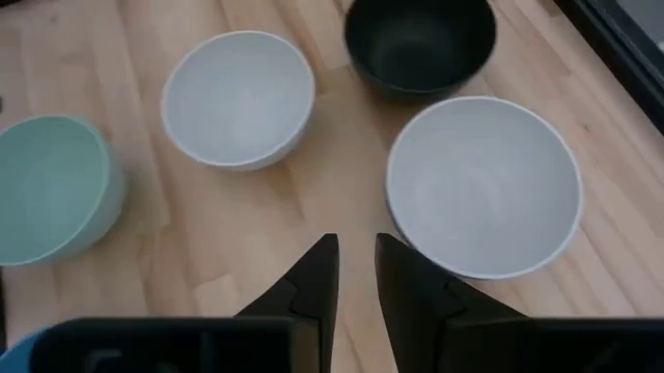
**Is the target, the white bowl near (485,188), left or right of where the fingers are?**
right

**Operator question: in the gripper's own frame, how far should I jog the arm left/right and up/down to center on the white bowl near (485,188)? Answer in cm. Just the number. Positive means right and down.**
13.5, 5.4

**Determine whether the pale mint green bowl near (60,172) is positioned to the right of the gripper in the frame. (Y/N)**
N.

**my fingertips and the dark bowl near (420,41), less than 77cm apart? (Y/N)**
Y.

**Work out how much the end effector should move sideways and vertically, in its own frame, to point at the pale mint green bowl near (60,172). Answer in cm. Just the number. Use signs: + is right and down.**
-31.0, 5.7

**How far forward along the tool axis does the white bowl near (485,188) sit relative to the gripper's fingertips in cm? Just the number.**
20.1

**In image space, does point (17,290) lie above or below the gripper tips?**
Below.

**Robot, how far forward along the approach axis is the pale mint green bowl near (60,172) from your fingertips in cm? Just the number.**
25.7

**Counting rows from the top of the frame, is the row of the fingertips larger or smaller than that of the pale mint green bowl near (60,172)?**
Larger.

